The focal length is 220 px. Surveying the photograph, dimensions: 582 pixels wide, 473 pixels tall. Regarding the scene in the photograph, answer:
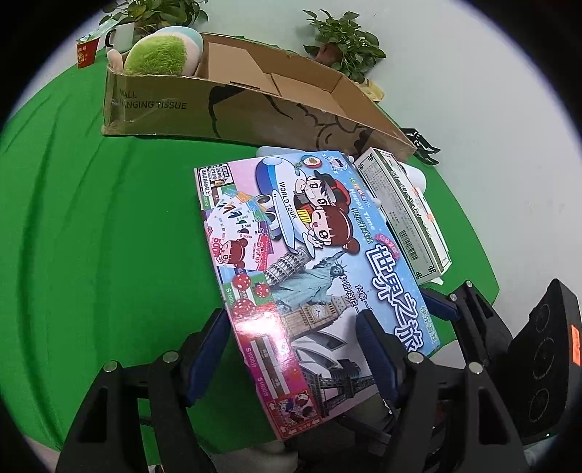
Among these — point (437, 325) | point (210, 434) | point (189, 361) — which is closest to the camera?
point (189, 361)

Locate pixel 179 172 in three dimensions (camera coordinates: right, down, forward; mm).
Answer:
(-108, -75, 182)

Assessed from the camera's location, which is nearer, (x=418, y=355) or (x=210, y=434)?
(x=418, y=355)

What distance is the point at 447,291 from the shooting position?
26.8cm

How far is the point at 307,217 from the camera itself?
5.52 inches

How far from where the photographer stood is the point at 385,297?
0.129m

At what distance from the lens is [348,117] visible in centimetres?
41.9

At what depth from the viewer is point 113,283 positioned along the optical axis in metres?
0.116

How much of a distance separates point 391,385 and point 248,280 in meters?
0.085

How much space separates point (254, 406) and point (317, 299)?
0.270ft

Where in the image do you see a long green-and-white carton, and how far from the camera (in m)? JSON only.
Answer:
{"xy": [404, 211], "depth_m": 0.214}

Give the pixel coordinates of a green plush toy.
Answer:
[160,55]

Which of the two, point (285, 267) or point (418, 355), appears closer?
point (418, 355)

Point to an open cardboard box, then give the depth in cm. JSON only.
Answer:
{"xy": [233, 98], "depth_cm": 17.8}

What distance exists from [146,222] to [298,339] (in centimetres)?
14.1

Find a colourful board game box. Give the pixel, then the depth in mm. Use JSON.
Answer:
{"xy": [313, 277], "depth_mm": 125}

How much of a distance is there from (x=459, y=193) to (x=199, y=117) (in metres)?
0.724

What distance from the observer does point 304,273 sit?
125 mm

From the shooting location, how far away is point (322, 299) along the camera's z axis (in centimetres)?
12.0

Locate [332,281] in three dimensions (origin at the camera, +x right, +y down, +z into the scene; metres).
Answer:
(0.022, 0.017, 0.126)

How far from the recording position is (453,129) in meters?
0.531
